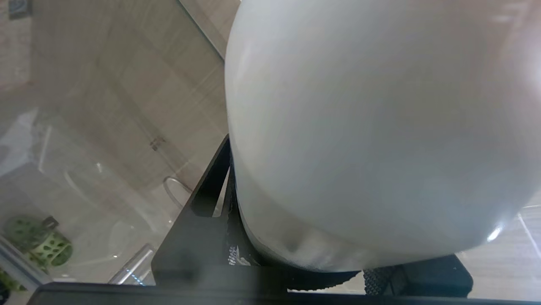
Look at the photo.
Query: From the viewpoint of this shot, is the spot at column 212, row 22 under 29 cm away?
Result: no
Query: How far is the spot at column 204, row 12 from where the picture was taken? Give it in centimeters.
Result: 59.7
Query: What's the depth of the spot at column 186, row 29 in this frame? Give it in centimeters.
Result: 61.4
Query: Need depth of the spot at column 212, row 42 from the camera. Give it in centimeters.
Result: 62.5
